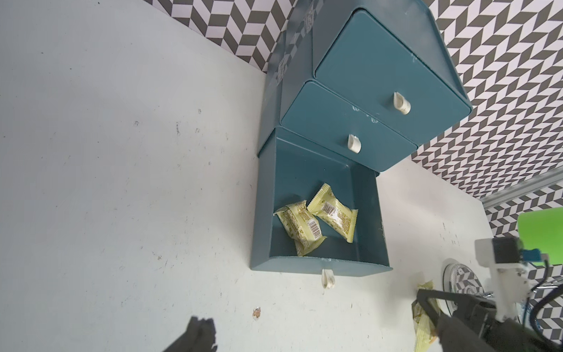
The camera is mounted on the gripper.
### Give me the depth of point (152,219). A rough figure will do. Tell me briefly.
From the lens, point (152,219) is about 27 centimeters away.

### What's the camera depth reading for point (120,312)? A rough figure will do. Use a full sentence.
In this image, the depth of point (120,312) is roughly 23 centimeters.

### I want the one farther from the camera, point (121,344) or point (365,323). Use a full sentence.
In terms of distance to the camera, between point (121,344) and point (365,323) the larger belongs to point (365,323).

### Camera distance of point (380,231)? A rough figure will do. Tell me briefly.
The distance between the lens and point (380,231) is 35 centimeters.

